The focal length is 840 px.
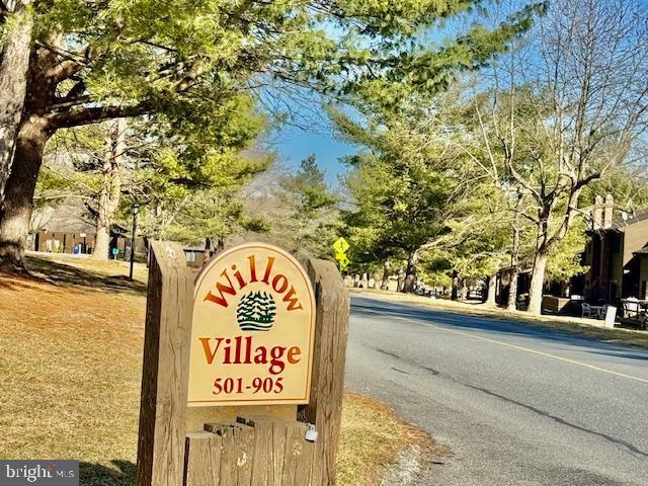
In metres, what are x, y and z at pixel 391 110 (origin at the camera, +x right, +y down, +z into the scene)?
(1.26, -2.48, 15.78)

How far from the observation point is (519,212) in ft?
111

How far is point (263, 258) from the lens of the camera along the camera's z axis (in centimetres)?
409

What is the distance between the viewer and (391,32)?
47.7 feet

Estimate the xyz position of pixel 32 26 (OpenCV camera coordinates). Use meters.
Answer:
(-4.27, -3.17, 12.34)

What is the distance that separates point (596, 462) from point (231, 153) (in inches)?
1142

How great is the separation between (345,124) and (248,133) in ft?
47.5

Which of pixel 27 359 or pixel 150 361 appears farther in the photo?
pixel 27 359

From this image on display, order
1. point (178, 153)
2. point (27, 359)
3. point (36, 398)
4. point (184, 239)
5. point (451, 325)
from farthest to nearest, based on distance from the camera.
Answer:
point (184, 239)
point (178, 153)
point (451, 325)
point (27, 359)
point (36, 398)

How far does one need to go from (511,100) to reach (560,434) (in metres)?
25.0

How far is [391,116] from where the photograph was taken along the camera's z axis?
17.6 m

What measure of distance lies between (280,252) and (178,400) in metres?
0.86

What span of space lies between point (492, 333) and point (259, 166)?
2535cm

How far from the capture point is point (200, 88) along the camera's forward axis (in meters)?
17.1

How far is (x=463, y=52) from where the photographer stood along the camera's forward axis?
15500mm

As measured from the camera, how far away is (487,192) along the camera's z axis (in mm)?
39656

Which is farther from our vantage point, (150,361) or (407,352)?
(407,352)

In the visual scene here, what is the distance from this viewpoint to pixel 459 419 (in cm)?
890

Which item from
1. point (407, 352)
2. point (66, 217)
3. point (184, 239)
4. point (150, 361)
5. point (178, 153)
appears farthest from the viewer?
point (66, 217)

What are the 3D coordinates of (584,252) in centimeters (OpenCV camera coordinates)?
(1746, 64, 5631)

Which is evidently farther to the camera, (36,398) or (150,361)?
(36,398)

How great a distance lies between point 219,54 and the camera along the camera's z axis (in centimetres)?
1219

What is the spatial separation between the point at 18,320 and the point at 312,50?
631 centimetres
